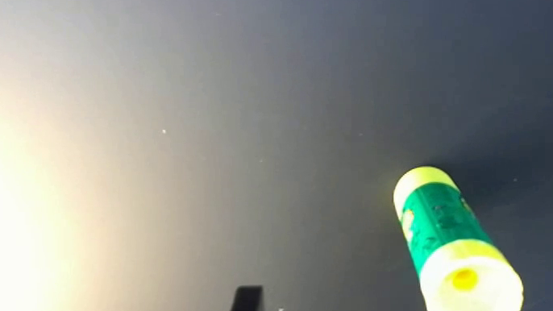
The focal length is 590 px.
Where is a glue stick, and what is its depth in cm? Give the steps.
Pixel: (471, 288)
Endpoints: (418, 277), (484, 231)
Apparent size = sqrt((484 - 418)**2 + (277 - 231)**2) = 80 px
Physical size ~ 2.9 cm
Distance = focal length * physical size / apparent size = 590 * 2.9 / 80 = 21.4 cm
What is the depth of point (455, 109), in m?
0.28
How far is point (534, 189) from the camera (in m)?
0.30
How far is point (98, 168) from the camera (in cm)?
30.0
